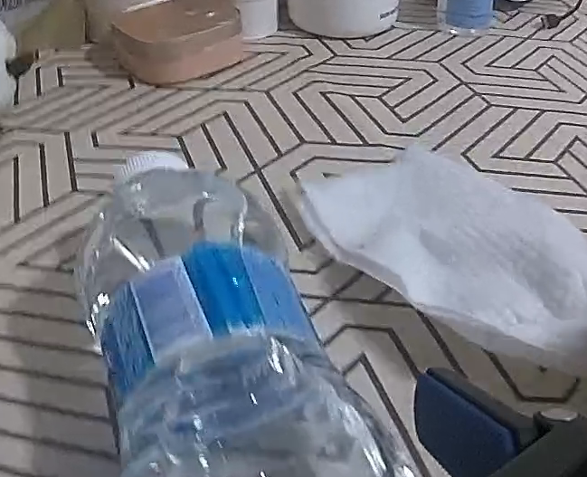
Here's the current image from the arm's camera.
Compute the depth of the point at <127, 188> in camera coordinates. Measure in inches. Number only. 7.8
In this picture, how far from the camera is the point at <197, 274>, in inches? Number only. 6.5
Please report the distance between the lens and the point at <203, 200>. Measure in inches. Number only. 7.5
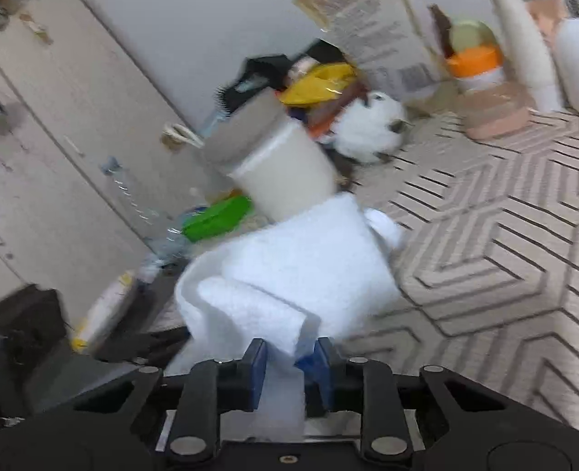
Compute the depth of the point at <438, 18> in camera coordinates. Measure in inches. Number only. 14.0
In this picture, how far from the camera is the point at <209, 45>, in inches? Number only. 31.6
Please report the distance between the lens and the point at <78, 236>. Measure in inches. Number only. 35.7
